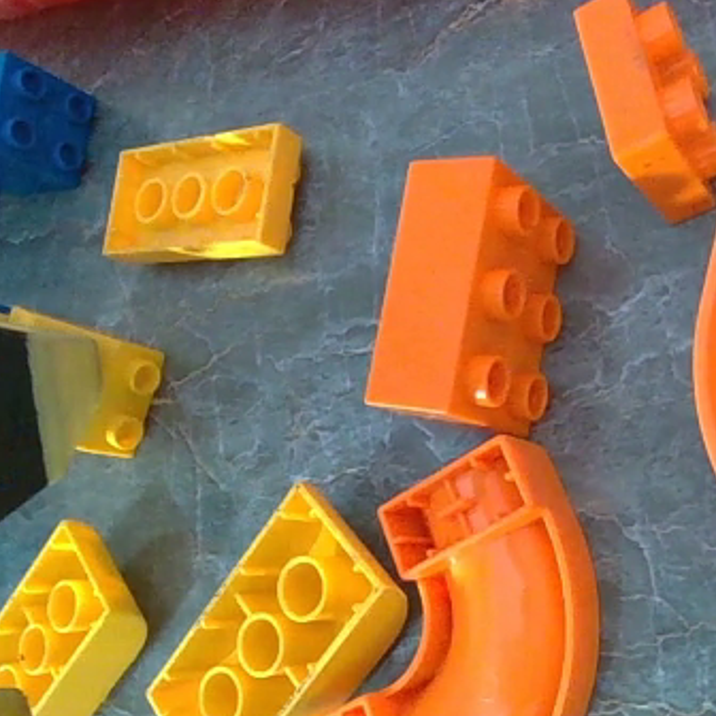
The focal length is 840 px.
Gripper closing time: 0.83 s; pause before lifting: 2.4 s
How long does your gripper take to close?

My gripper takes 0.83 s to close.

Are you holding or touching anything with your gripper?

The dark gripper part at the left edge overlaps a yellow block in view, but I can't tell whether it is touching or holding it.

Give an estimate of the distance between the orange block at (463,297) and the yellow slab at (273,646). Answer in a sentence.

distance from the orange block at (463,297) to the yellow slab at (273,646) is roughly 86mm

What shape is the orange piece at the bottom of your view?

A curved, arch-like bend

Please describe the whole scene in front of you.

Several plastic toy building blocks are spread over a grey-blue surface with pale, vein-like lines. Most are yellow or orange, with a blue one at the left edge, and some lie with their hollow undersides showing. A dark gripper part shows at the left edge.

To pick up the orange block at (463,297), how wide is it across? Answer in a sentence.

The orange block at (463,297) is approximately 36mm in width.

